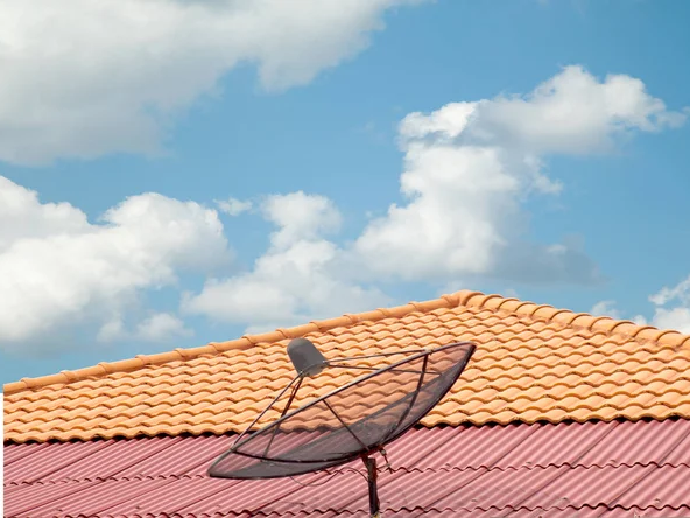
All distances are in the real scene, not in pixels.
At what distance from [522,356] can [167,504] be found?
574 cm

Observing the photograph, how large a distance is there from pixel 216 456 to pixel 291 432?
400 centimetres

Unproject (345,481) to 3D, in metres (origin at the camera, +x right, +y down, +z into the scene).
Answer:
(0.01, 2.43, 11.91)

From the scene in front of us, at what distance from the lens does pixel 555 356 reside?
1509 centimetres

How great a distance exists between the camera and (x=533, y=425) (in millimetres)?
12773

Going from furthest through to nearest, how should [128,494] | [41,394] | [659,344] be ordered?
1. [41,394]
2. [659,344]
3. [128,494]

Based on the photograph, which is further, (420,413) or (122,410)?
(122,410)

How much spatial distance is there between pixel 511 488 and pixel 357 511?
1.58 metres

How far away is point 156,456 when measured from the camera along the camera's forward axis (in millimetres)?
13875

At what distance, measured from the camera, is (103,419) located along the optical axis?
15.8 metres

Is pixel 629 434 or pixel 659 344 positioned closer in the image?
pixel 629 434

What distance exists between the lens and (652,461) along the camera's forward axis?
11.1m

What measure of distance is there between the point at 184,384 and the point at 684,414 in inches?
305

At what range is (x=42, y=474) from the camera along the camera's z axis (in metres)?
14.1

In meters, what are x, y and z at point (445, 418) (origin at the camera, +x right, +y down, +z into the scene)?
(1.23, 1.95, 13.34)

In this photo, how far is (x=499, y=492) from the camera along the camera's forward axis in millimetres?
10937

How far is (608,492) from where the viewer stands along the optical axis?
10445 millimetres

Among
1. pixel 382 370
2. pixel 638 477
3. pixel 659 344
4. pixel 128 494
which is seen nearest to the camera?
pixel 382 370

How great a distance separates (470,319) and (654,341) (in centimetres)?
348

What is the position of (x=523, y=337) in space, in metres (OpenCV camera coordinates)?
(2.67, 1.18, 16.27)

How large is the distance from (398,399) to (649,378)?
16.2ft

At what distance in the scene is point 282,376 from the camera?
53.0 ft

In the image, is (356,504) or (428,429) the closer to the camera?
(356,504)
